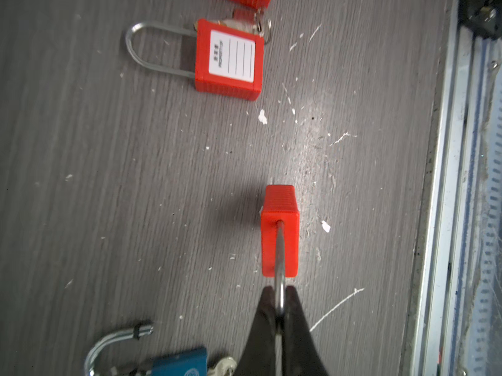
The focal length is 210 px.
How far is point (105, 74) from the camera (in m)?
0.137
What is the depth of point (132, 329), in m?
0.139
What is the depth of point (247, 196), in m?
0.167
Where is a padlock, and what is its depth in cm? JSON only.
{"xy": [229, 60], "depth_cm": 14.5}
